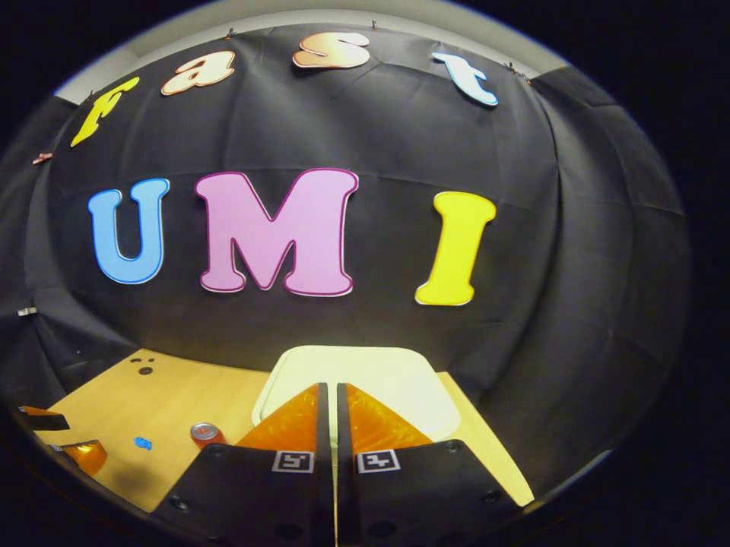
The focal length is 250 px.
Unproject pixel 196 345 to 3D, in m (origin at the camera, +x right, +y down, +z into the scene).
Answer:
(-0.505, 0.249, 0.585)

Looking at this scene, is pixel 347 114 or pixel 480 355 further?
pixel 480 355

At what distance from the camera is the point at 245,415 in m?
0.451

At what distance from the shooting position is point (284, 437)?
0.079 meters

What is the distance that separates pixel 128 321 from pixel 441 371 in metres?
1.032

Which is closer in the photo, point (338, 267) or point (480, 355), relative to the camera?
point (338, 267)

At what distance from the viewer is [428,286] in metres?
0.542

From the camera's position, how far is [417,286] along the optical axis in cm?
54.2

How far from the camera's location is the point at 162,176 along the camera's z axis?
37.6cm

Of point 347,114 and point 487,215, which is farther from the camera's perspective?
point 487,215

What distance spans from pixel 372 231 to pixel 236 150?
0.353 metres

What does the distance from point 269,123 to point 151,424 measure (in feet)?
2.774

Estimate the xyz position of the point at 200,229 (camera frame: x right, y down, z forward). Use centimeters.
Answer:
(-35.7, -11.7, 44.2)

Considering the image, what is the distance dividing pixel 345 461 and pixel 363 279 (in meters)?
0.464

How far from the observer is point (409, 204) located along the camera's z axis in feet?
1.568

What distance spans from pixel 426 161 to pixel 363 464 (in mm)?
535

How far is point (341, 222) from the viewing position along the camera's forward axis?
47.7 centimetres

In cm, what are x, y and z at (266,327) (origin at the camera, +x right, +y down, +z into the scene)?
(-24.0, 15.1, 55.6)

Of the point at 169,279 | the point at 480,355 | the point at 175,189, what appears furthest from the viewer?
the point at 480,355

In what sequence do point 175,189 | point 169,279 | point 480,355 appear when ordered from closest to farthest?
point 175,189 → point 169,279 → point 480,355

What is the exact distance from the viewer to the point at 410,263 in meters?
0.521

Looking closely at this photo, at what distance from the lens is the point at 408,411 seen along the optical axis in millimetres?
201

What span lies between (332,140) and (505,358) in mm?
817
